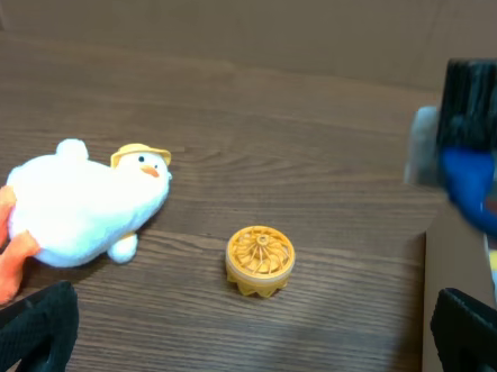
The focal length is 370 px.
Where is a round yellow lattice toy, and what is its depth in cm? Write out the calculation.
Pixel: (260, 248)
Endpoints: (260, 226), (260, 295)
Size in the image = 295 - 226 = 69 px
Physical size ≈ 5.4 cm
Distance from the camera = focal length · physical size / size in the image = 370 · 5.4 / 69 = 29.0 cm
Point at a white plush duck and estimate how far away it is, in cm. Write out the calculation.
Pixel: (72, 207)
Endpoints: (45, 156), (81, 264)
Size in the image = √((81 - 45)² + (264 - 156)²) = 114 px
Physical size ≈ 7.7 cm
Distance from the camera = focal length · physical size / size in the image = 370 · 7.7 / 114 = 25.0 cm
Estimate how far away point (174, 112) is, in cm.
45.4
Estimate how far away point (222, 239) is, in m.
0.307
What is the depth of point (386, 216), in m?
0.355
